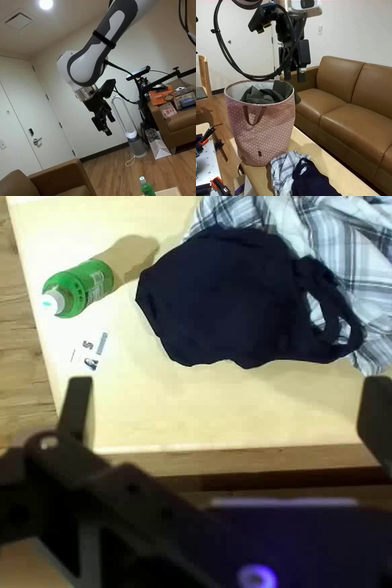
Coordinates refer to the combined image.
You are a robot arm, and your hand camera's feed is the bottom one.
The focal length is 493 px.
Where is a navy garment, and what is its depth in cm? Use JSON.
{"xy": [228, 299], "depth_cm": 73.1}
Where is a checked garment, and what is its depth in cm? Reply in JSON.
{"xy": [384, 246], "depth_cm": 63.7}
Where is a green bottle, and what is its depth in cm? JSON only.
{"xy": [80, 286], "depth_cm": 68.7}
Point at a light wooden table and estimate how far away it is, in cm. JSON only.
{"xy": [161, 393], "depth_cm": 86.9}
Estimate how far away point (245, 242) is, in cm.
70.1
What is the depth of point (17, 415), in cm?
150.4
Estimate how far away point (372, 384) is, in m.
0.154
